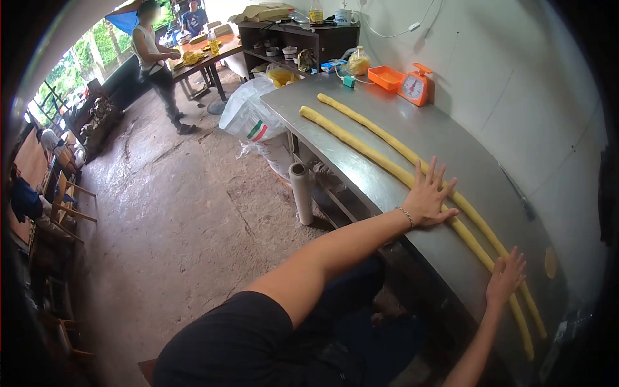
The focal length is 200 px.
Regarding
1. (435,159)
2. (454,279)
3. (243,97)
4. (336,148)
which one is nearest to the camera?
(454,279)

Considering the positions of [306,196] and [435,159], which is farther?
[306,196]

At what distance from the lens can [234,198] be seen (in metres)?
1.368

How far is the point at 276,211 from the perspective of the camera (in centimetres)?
130.9

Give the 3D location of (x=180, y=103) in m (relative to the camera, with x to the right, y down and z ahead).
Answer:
(-1.924, -1.351, 2.262)

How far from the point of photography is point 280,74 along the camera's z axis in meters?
1.271

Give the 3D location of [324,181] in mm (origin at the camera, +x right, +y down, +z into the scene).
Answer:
(66, -55, 879)

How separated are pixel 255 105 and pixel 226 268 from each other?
0.951 meters

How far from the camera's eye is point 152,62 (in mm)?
1051

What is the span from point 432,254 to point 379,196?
20.2 cm

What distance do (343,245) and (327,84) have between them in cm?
68.0

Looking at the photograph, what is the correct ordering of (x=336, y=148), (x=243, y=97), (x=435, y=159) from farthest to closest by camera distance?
1. (x=243, y=97)
2. (x=336, y=148)
3. (x=435, y=159)

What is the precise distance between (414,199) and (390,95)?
523 millimetres

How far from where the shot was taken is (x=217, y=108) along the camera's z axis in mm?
1982

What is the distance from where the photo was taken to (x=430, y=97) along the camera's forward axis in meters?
0.678

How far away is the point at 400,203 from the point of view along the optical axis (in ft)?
1.548

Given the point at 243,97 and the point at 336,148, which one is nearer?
the point at 336,148

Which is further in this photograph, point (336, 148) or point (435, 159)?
point (336, 148)

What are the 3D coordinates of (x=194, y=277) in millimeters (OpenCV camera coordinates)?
(-748, 542, 1042)

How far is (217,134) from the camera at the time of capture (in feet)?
5.726

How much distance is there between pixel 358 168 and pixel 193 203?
131.8cm

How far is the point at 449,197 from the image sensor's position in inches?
18.44

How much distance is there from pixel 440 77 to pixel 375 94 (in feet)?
1.003
